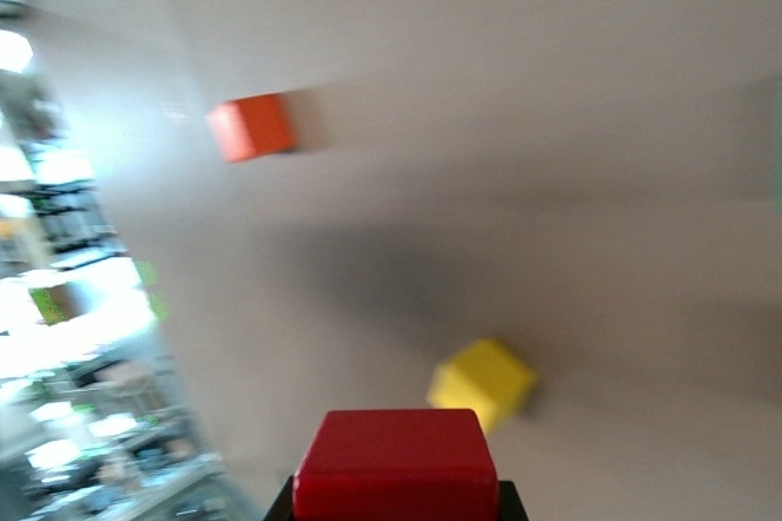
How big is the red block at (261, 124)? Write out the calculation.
True size ≈ 7.5 cm
Endpoints: (214, 136), (288, 118)
Apparent size = √((288 − 214)² + (136 − 118)²) = 76 px
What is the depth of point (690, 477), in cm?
33.8
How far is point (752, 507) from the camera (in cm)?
31.4
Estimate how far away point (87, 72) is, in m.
0.86
